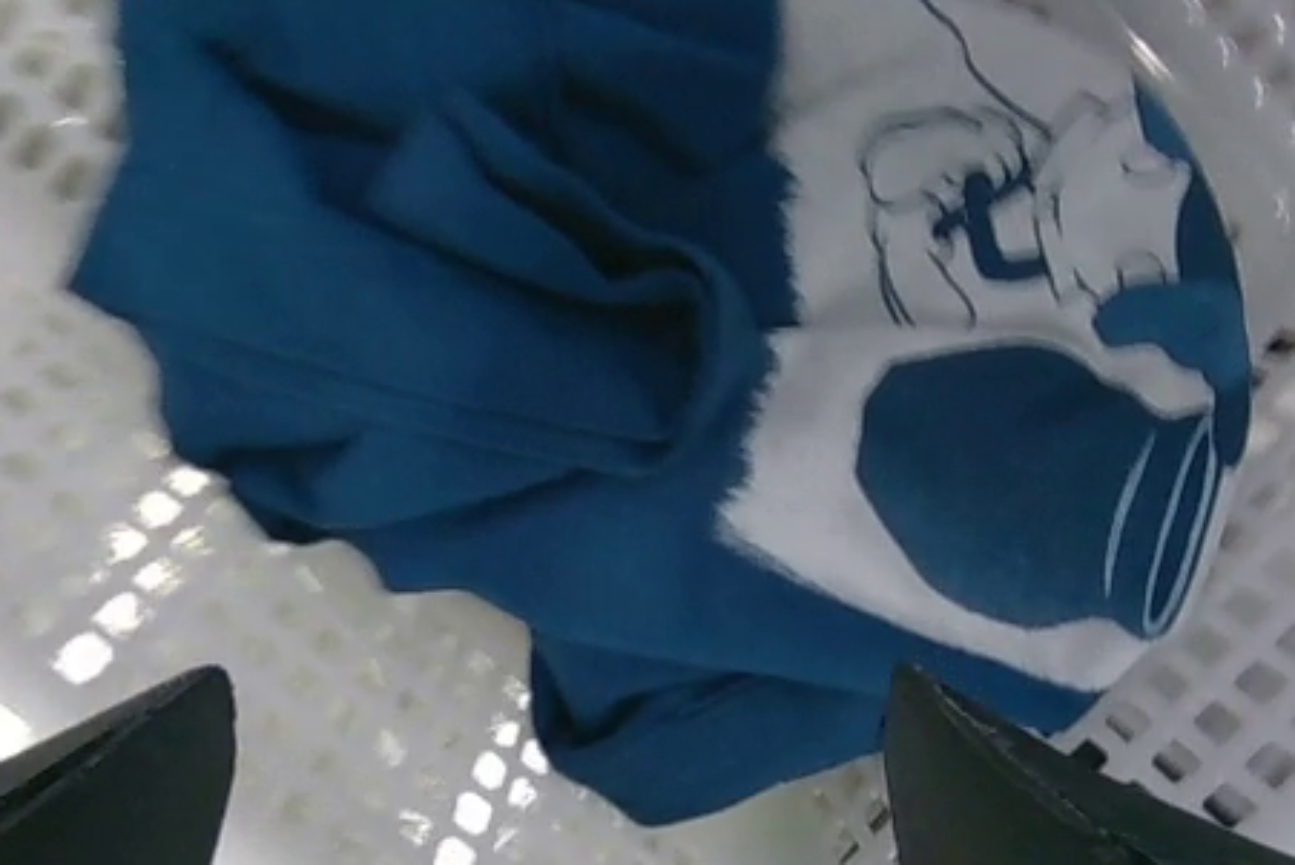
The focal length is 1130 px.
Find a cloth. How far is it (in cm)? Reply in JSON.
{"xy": [837, 395], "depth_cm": 21.6}
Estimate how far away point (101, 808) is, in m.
0.111
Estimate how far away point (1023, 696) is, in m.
0.223
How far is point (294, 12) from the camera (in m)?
0.204
